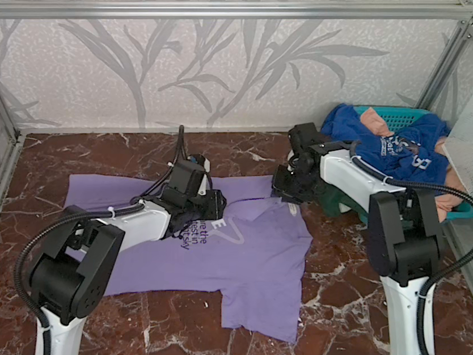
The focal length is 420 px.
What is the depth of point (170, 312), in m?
0.90
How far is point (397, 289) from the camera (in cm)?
62.0
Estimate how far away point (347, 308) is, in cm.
90.1
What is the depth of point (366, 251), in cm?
66.3
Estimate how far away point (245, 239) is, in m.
1.01
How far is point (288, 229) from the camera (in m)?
1.02
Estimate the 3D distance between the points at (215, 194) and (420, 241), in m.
0.41
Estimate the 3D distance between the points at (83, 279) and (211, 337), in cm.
42.4
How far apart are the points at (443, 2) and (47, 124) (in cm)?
110.0
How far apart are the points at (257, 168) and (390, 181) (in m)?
0.52
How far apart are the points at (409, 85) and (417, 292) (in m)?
0.74
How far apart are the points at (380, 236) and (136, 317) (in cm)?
52.7
